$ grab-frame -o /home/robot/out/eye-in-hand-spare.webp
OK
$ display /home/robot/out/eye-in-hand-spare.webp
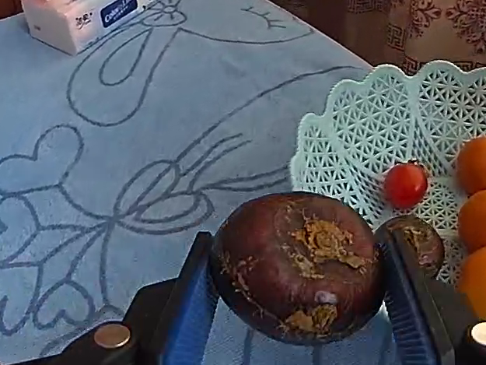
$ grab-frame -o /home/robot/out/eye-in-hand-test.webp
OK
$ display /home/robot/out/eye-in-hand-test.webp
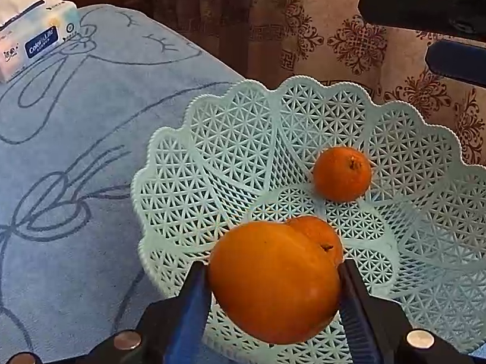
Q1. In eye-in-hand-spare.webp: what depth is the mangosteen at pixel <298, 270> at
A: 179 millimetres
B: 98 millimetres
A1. B

